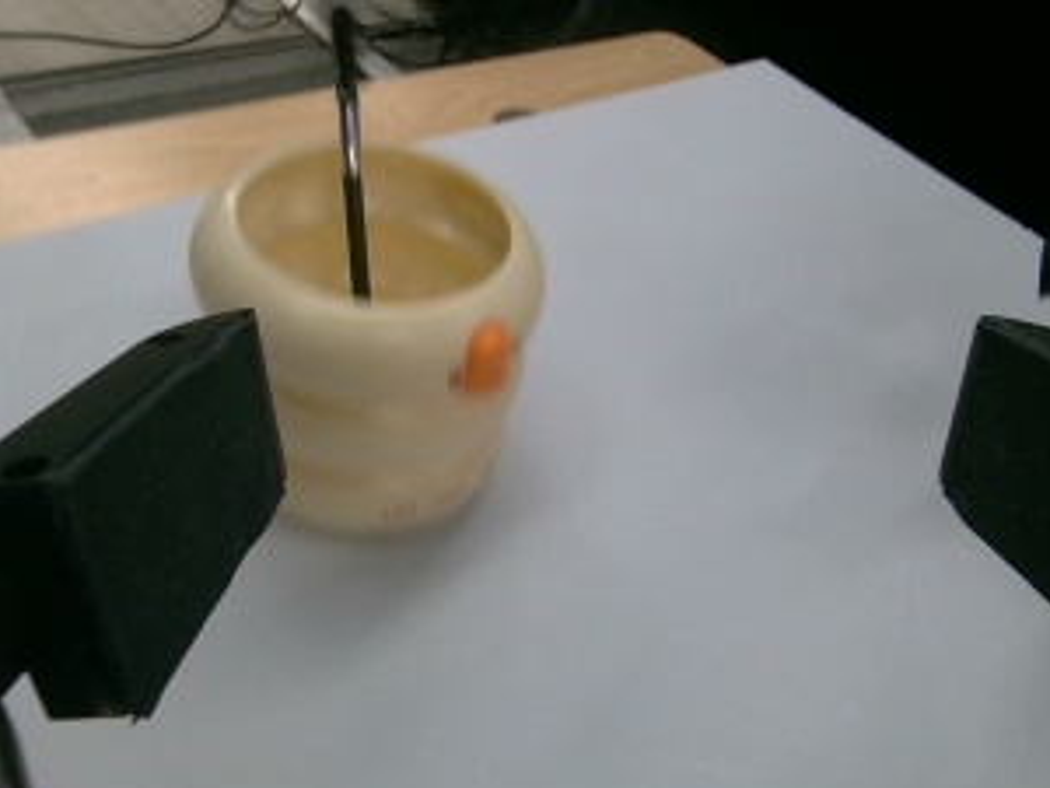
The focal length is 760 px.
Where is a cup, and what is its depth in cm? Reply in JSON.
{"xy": [372, 376], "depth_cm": 20.1}
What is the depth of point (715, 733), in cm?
24.7
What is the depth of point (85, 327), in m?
0.292
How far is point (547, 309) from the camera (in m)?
0.367
